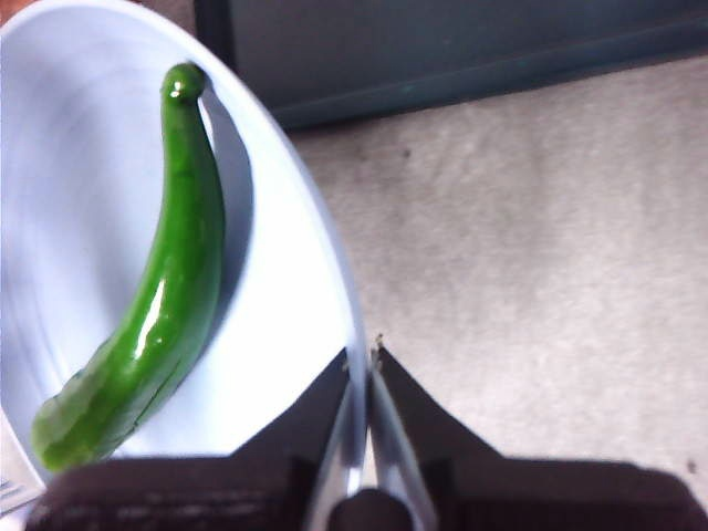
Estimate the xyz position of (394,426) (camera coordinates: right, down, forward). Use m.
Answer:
(0.006, 0.030, 0.092)

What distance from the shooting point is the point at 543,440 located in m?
0.21

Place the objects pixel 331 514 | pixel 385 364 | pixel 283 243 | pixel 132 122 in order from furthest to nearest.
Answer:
pixel 132 122, pixel 283 243, pixel 385 364, pixel 331 514

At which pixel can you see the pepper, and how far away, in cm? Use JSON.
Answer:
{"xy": [155, 299], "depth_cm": 14.4}

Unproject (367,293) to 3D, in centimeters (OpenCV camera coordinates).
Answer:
(0.2, 1.5, 24.6)

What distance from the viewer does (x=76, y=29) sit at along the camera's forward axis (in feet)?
0.47

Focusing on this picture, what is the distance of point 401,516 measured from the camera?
0.07 m

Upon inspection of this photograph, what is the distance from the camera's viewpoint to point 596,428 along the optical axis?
0.647ft

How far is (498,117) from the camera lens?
0.668 ft

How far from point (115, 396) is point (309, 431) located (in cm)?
9.8

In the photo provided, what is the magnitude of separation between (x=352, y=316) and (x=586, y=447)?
0.467 feet

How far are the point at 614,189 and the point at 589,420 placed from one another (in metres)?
0.09

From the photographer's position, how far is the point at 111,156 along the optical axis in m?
0.17

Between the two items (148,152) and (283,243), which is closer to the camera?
(283,243)

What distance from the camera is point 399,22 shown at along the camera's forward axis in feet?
0.72

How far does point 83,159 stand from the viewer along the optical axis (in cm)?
18.1

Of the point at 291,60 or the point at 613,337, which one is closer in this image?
the point at 613,337
